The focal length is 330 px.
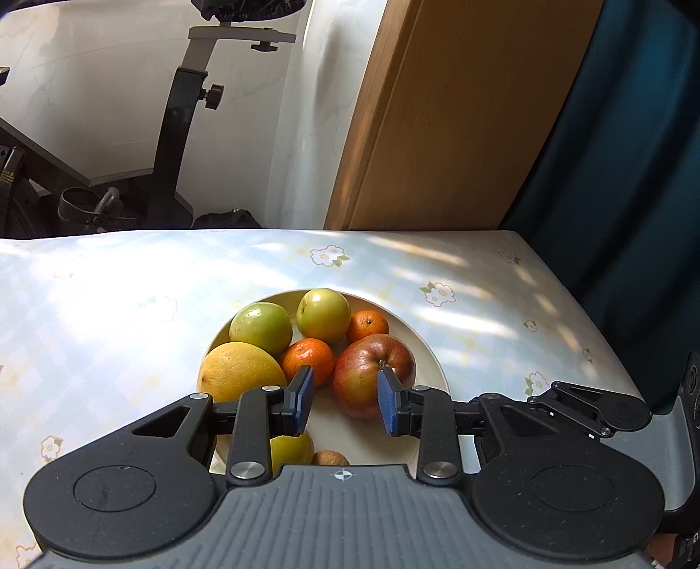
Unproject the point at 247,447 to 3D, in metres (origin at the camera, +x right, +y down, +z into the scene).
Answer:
(-0.023, 0.035, 0.069)

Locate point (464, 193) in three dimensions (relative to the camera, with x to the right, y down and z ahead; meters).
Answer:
(0.188, -0.162, 0.472)

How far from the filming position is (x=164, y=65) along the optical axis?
0.597m

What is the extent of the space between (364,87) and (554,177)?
14.70 inches

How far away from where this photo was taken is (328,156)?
511mm

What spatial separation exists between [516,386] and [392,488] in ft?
1.030

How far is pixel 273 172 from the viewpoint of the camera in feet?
3.044

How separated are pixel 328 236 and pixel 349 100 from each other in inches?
8.17

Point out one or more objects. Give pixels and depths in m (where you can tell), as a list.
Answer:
- large yellow citrus [239,372]: 0.191 m
- red apple [372,372]
- wooden panel [460,114]: 0.358 m
- dark blue curtain [621,131]
- cream plate [427,350]: 0.281 m

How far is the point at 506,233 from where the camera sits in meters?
0.554

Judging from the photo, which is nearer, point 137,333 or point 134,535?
point 134,535

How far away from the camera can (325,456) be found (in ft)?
0.647

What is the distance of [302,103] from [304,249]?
17.47 inches

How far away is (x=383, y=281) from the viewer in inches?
14.63

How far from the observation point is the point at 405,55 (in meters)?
0.284

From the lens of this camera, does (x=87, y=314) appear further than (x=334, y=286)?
No

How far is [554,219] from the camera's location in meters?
0.512

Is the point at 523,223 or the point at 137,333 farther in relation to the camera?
the point at 523,223
